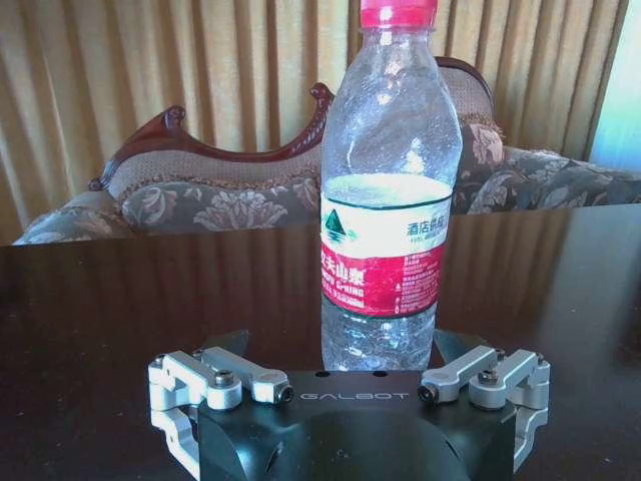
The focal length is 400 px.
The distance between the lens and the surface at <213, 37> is 6 feet.
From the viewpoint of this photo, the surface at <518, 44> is 7 feet away.
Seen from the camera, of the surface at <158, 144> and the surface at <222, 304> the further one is the surface at <158, 144>.
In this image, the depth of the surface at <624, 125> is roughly 6 feet.
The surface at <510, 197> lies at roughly 4 feet from the camera.
